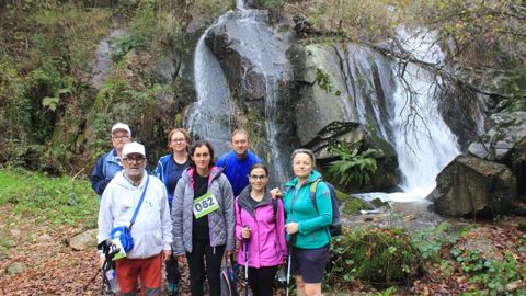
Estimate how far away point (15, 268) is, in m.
6.613
